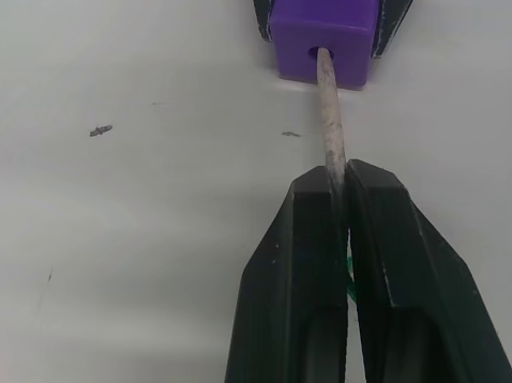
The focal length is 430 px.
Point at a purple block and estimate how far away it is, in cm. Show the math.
Location: (326, 6)
Opposite edges: (273, 6), (376, 22)
Size in the image = sqrt((376 - 273)**2 + (22 - 6)**2) = 104 px
Physical size ~ 2.7 cm
Distance = focal length * physical size / size in the image = 430 * 2.7 / 104 = 11.2 cm
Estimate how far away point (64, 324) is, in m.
0.121
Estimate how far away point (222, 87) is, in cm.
14.1
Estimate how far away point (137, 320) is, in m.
0.119
